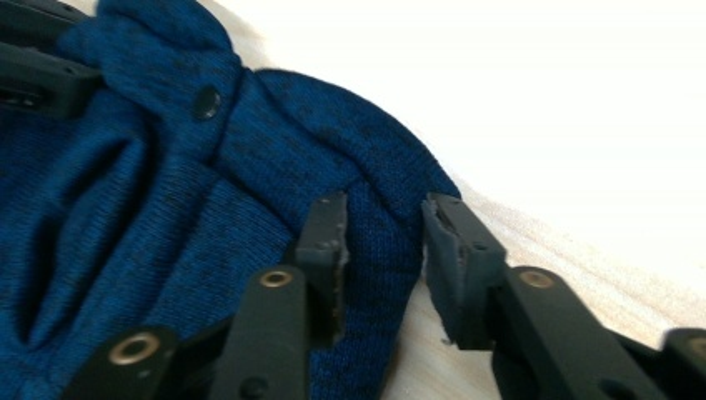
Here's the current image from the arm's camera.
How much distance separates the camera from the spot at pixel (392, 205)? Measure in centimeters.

9.2

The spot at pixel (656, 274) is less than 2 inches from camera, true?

no

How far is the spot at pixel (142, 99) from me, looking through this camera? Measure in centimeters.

11.7

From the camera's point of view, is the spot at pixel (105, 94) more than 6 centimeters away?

yes

